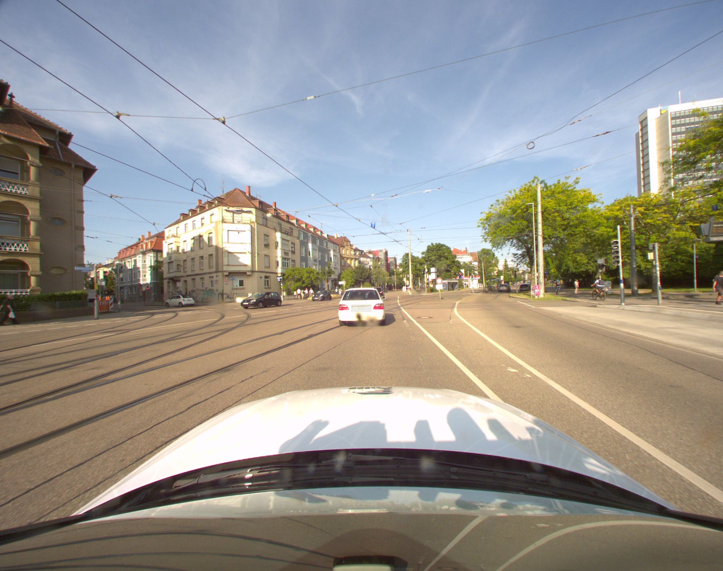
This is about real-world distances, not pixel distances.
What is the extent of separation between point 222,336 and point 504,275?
84.3 m

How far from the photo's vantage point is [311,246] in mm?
59048

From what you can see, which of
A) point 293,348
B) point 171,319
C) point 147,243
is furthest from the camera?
point 147,243

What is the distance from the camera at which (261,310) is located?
21.1 m

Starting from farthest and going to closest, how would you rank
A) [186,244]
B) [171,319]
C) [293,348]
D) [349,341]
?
1. [186,244]
2. [171,319]
3. [349,341]
4. [293,348]

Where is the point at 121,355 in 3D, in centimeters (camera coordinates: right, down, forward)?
(-602, 172, 664)

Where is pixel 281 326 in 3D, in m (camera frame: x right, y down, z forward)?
(-3.42, 1.70, 10.87)

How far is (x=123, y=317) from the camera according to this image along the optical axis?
18.3 m

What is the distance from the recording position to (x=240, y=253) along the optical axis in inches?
1593

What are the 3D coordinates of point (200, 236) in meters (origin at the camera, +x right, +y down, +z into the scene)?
(-26.95, -7.53, 43.77)

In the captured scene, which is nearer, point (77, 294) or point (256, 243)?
point (77, 294)

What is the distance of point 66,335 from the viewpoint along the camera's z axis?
1047cm

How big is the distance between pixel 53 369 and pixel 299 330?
586 centimetres

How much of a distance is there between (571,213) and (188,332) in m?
33.7

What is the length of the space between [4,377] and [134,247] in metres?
77.4

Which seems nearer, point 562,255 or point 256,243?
point 562,255

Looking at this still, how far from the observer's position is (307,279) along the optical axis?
45064 millimetres

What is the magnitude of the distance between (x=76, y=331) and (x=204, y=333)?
652cm

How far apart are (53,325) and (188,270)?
34.2m

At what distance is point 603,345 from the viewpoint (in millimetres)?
6401

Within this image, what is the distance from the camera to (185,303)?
32062 millimetres

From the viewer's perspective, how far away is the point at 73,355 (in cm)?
675

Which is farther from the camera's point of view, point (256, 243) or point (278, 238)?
point (278, 238)
